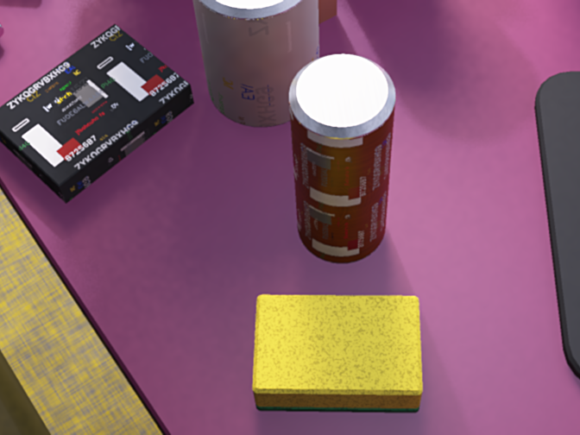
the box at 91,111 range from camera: 654 mm.
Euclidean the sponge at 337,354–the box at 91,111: 231 mm.
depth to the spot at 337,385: 543 mm.
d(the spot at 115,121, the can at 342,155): 194 mm.
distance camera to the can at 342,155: 514 mm.
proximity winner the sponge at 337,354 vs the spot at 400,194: The sponge at 337,354.
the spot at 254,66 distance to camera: 612 mm.
